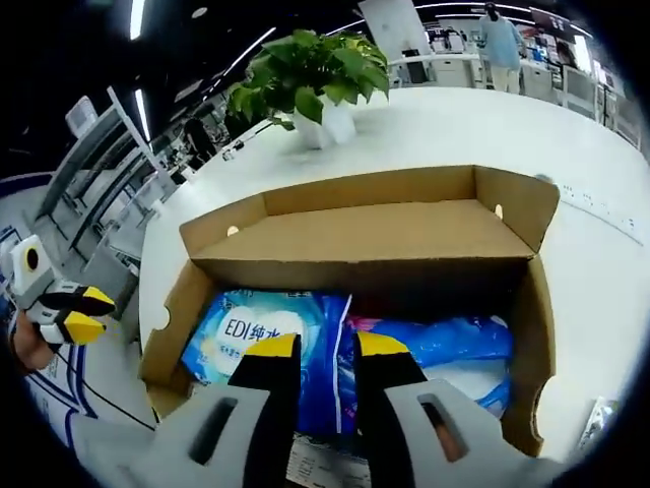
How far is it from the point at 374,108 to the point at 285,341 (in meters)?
0.73

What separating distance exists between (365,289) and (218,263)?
134 mm

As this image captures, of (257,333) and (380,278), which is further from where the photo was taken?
(257,333)

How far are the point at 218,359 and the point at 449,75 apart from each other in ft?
10.18

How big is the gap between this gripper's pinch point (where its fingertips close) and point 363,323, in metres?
0.02

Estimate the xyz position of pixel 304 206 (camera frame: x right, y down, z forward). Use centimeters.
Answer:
(-3.1, -4.8, 30.2)

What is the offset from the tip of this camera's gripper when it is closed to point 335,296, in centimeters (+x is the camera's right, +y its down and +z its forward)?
(-0.4, -1.6, 2.1)

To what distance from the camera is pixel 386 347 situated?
88 millimetres

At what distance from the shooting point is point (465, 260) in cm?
9.6

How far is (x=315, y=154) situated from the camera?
1.614 ft

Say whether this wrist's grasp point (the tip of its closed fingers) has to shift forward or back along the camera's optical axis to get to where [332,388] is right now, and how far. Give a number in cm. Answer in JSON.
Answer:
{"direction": "back", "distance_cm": 2.2}

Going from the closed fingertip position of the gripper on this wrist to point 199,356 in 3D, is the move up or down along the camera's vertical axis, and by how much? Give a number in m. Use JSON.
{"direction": "down", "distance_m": 0.053}

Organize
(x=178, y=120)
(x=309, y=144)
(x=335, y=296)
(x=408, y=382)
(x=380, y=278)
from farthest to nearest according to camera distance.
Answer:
(x=178, y=120), (x=309, y=144), (x=335, y=296), (x=380, y=278), (x=408, y=382)

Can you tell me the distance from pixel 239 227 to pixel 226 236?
0.97 inches

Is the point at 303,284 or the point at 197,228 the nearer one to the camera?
the point at 303,284

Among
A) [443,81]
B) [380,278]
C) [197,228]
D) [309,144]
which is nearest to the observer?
[380,278]

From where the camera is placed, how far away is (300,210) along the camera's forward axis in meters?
0.31

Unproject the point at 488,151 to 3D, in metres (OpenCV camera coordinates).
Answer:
(0.277, -0.151, 0.265)

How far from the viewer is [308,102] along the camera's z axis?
1.043ft

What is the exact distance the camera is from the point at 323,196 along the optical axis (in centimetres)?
28.5

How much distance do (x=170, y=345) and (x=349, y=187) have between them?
281 millimetres

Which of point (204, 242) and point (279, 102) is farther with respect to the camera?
point (279, 102)

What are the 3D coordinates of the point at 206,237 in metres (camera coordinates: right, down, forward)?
(-0.140, -0.004, 0.225)

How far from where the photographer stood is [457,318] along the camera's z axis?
110mm

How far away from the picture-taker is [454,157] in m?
0.29

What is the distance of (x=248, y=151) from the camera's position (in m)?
0.84

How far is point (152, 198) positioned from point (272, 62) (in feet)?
6.43
